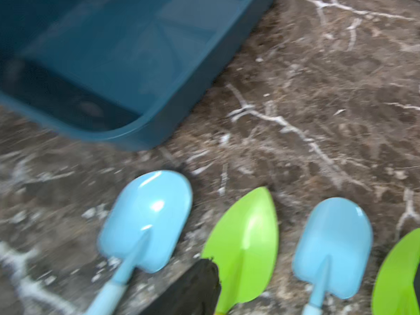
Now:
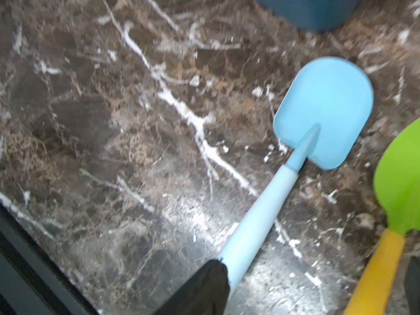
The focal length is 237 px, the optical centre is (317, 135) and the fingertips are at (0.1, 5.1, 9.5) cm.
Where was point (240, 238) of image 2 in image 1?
out of view
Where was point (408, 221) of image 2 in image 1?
[228, 298]
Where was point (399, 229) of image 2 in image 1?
[219, 309]
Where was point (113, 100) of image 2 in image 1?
out of view
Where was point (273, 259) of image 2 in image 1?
out of view
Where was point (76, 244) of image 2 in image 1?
out of view
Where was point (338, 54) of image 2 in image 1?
[169, 163]
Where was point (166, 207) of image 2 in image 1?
out of view
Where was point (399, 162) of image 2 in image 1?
[219, 247]
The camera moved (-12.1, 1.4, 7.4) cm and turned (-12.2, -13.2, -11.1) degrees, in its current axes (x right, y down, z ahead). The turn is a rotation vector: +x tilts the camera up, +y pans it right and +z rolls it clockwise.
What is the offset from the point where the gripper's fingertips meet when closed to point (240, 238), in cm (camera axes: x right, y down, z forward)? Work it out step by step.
In image 1: out of view, so can't triangulate
Depth by eye: about 18.3 cm
Right of the camera: about -5.9 cm
Down from the camera: about 7.4 cm
Offset = (right, down, depth) - fingertips = (-5.9, 7.4, 18.3) - (0.1, 5.1, 9.5) = (-6.0, 2.3, 8.8) cm
Would the fingertips close on that exact spot? no
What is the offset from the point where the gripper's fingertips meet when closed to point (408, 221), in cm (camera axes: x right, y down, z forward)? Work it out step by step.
In image 1: (228, 298)
Lens distortion: small
Without the rotation = (228, 298) rotated by (12.2, 13.2, 11.1) degrees = (272, 214)
Disparity in x = 272 - 408 = -136 px
Pixels from centre = 272 - 317 = -45 px
Depth = (focal length * move right - pixels from centre * move ahead) / disparity = (237 * (-12.1) - (-45) * 7.4) / (-136) = (-2867.7 - (-333)) / (-136) = -2534.7 / (-136) = 18.6 cm
Right of the camera: about 7.2 cm
Down from the camera: about 6.3 cm
Offset = (right, down, depth) - fingertips = (7.2, 6.3, 18.6) - (0.1, 5.1, 9.5) = (7.1, 1.2, 9.1) cm
Would the fingertips close on that exact spot? no
